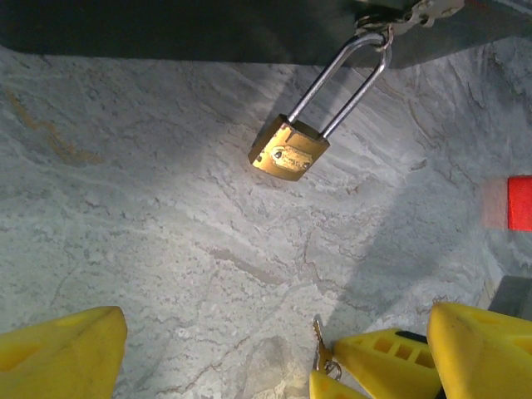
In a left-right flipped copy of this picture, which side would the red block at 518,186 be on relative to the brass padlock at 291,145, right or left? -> left
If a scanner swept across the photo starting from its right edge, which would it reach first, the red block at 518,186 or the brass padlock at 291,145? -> the red block
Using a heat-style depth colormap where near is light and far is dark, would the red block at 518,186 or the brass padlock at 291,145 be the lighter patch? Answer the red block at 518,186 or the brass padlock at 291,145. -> the brass padlock
